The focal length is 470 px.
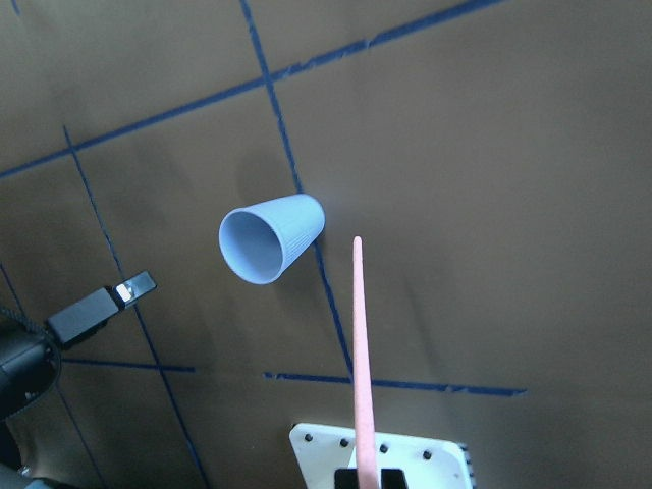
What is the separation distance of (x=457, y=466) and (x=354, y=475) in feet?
1.59

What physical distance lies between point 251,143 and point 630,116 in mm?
384

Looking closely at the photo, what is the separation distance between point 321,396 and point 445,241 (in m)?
0.30

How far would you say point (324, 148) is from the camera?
1.703 ft

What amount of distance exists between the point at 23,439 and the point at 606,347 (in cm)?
144.4

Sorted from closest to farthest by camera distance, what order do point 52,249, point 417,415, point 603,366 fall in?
point 603,366, point 417,415, point 52,249

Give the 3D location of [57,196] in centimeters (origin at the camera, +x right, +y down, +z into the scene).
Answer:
(-45.6, -7.9, 79.6)

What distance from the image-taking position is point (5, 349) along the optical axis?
391 mm

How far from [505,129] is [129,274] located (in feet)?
2.03

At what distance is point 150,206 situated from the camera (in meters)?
0.69

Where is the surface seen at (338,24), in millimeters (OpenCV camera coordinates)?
(11, -215, 464)

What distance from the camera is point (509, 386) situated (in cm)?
51.1

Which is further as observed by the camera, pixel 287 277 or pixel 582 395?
pixel 287 277

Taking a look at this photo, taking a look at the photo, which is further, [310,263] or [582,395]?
[310,263]

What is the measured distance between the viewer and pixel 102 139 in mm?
694

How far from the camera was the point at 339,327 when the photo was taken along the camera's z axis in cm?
59.8

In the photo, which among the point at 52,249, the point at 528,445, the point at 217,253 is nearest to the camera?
the point at 528,445

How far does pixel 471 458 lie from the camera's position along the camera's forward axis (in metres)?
0.57

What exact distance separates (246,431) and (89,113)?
549 mm

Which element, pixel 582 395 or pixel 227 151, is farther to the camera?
pixel 227 151

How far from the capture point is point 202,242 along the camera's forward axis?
66.6 centimetres

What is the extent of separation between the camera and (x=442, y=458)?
0.58 metres

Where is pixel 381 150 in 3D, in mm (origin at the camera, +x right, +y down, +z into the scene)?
(56, -96, 488)
